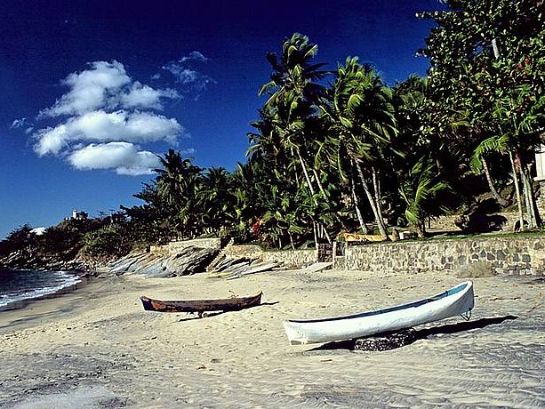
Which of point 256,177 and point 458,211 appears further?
point 256,177

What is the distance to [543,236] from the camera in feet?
41.0

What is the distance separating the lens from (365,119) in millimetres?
22541

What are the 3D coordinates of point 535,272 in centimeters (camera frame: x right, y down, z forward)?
(750, 194, 1267)

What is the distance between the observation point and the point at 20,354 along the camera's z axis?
10.0m

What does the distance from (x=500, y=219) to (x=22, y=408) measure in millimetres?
26578

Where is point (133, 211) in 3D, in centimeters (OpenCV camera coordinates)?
(-1967, 95, 6060)

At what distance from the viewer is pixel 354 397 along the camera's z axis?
4.79m

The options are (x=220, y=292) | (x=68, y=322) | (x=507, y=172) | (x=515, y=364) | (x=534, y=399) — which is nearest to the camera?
(x=534, y=399)

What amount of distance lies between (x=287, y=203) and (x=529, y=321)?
22.6m

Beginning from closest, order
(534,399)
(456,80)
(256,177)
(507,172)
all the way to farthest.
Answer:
1. (534,399)
2. (456,80)
3. (507,172)
4. (256,177)

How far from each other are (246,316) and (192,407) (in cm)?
652

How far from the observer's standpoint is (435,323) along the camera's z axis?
814 centimetres

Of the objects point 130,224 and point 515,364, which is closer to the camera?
point 515,364

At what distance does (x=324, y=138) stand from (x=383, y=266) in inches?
402

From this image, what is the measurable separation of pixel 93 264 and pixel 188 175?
2239cm

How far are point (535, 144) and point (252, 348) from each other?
519 inches

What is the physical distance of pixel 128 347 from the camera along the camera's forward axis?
32.0 feet

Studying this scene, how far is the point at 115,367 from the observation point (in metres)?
7.99

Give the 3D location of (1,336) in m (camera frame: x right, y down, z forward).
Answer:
(-8.44, 4.11, 13.14)

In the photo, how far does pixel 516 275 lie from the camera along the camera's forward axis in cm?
1312

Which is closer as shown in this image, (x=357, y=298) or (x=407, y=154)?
(x=357, y=298)

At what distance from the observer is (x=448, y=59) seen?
1210 centimetres
